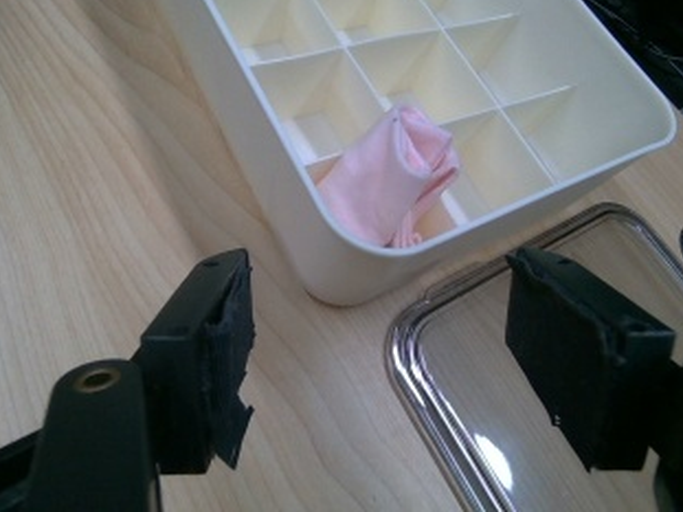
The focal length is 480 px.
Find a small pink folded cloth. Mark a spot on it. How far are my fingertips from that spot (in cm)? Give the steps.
Where the fingertips would meet: at (377, 276), depth ≈ 11.2 cm
Small pink folded cloth: at (392, 176), depth ≈ 19.1 cm
Ahead = object depth − fingertip depth = 19.1 − 11.2 = 7.9 cm
Right of the fingertips ≈ 1.2 cm
Down from the fingertips ≈ -3.5 cm
Total distance = √(ahead² + right² + down²) = √(7.9² + 1.2² + (-3.5)²) = 8.7 cm
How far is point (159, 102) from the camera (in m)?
0.255
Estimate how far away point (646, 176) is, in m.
0.327
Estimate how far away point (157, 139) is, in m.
0.246
